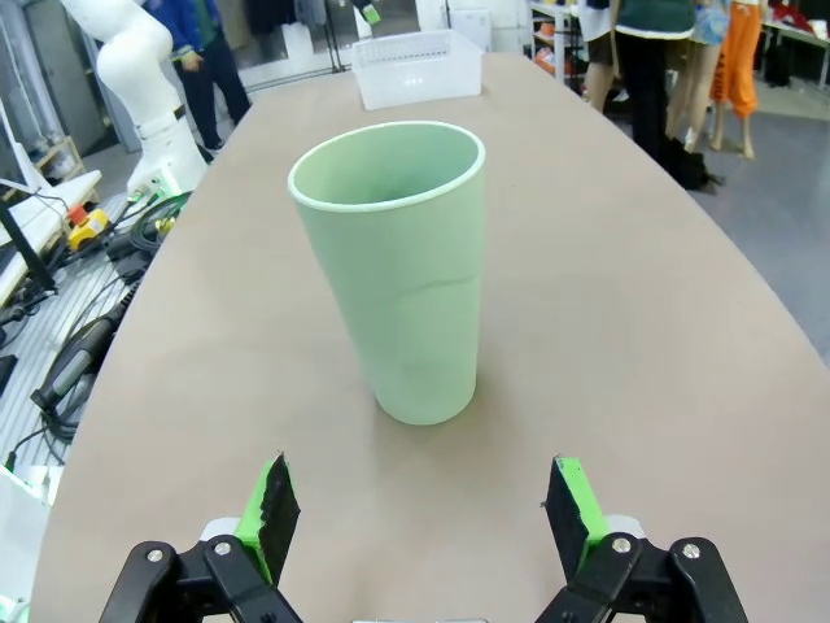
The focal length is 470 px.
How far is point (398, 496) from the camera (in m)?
0.252
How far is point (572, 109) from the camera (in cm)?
62.8
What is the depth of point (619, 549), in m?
0.086
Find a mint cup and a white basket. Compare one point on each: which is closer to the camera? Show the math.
Mint cup: at (367, 221), depth ≈ 17.3 cm
White basket: at (413, 68), depth ≈ 66.2 cm
Comparison: 17.3 < 66.2
Closer to the camera: mint cup
